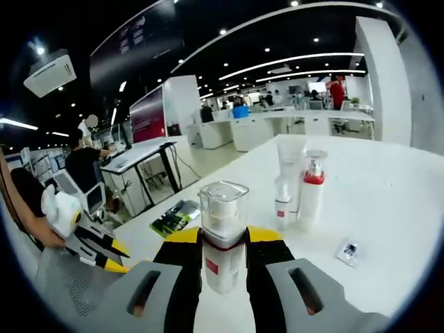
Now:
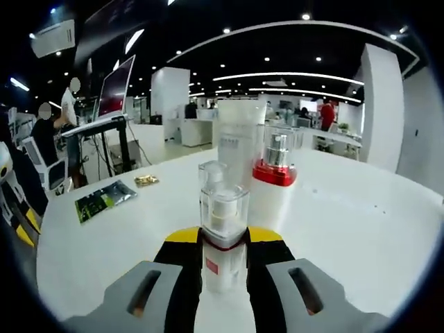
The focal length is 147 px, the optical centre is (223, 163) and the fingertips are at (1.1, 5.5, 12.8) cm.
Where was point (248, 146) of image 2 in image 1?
[299, 164]
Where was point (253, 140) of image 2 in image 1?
[302, 160]
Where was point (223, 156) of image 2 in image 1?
[285, 172]
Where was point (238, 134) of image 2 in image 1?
[293, 159]
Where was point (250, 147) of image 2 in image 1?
[300, 164]
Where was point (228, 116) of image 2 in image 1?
[285, 149]
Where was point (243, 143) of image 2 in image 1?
[296, 163]
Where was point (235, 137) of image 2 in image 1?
[291, 161]
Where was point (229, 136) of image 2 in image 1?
[288, 160]
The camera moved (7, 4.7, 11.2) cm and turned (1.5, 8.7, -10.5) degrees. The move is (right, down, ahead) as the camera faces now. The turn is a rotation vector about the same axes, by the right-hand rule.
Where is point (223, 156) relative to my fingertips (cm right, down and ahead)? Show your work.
Same point in image 1: (285, 172)
Lens distortion: too large to triangulate
Depth: about 15.6 cm
Right of the camera = (x - centre x) * depth / focal length = (223 - 223) * 15.6 / 147 = 0.0 cm
Down from the camera = (y - centre y) * depth / focal length = (156 - 163) * 15.6 / 147 = -0.7 cm
From the fingertips = (right, down, depth) - fingertips = (0.0, -0.7, 15.6) - (1.1, 5.5, 12.8) = (-1.1, -6.2, 2.8) cm
Between the fingers? no
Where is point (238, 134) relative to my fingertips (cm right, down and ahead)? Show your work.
Same point in image 1: (293, 159)
Lens distortion: small
Without the rotation = (293, 159) rotated by (-1.5, -8.7, 10.5) degrees = (267, 173)
Disparity in y = 173 - 134 = 39 px
Pixels from centre = 173 - 163 = 10 px
Depth = (focal length * move down - pixels from centre * move ahead) / disparity = (147 * 4.7 - 10 * 11.2) / 39 = (690.9 - 112) / 39 = 578.9 / 39 = 14.8 cm
Right of the camera = (x - centre x) * depth / focal length = (238 - 223) * 14.8 / 147 = 1.5 cm
Down from the camera = (y - centre y) * depth / focal length = (134 - 163) * 14.8 / 147 = -2.9 cm
From the fingertips = (right, down, depth) - fingertips = (1.5, -2.9, 14.8) - (1.1, 5.5, 12.8) = (0.4, -8.4, 2.0) cm
Between the fingers? no
